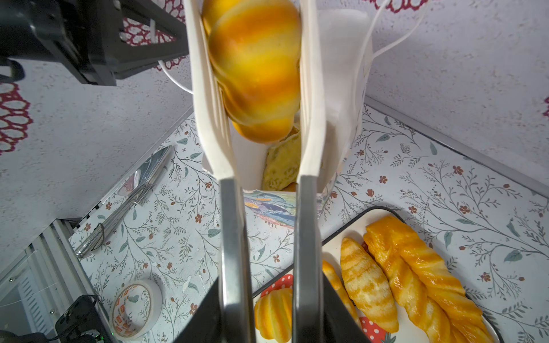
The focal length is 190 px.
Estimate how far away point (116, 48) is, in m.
0.143
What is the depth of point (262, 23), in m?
0.085
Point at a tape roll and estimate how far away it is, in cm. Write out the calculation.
Position in the image: (136, 310)
Edges: (114, 302), (158, 318)
Size in pixels = √((158 − 114)² + (318 − 302)²) = 47 px
Physical size ≈ 9.7 cm
Depth = focal length × physical size / size in pixels = 190 × 9.7 / 47 = 39.2 cm
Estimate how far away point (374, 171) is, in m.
0.419
